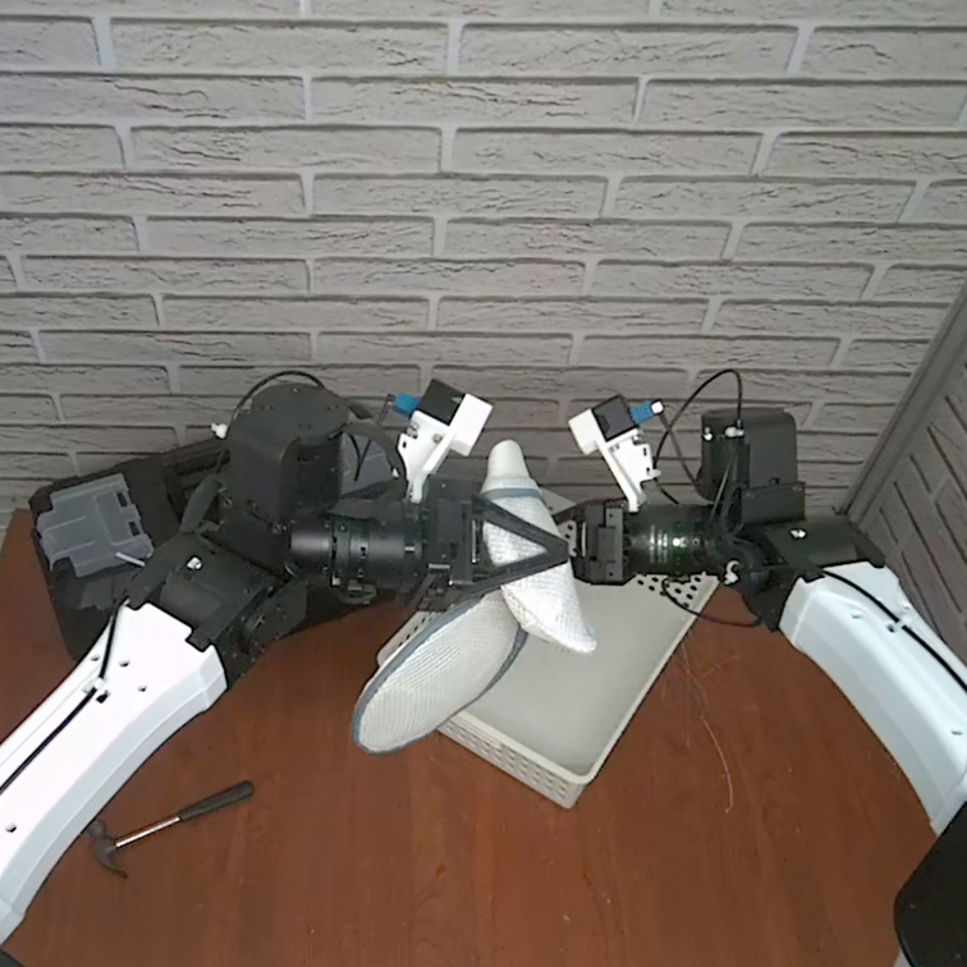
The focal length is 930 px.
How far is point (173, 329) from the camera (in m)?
1.07
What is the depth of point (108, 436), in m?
1.19
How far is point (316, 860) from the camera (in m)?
0.93
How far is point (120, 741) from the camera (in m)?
0.48
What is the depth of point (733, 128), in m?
0.89
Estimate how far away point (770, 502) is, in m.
0.67
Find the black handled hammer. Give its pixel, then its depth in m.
(104, 838), 0.927 m
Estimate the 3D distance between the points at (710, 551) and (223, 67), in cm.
61.6
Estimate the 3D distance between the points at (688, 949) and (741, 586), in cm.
42.1
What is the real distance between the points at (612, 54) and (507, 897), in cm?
78.9
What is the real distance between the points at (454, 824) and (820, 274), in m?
0.71
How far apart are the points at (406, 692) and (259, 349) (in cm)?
58.4
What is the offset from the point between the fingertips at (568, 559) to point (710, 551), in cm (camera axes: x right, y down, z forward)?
11.5, -0.8, 5.9
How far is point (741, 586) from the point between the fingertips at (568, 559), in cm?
12.9
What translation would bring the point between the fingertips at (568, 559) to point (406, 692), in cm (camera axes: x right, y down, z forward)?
-10.5, 9.1, 4.2
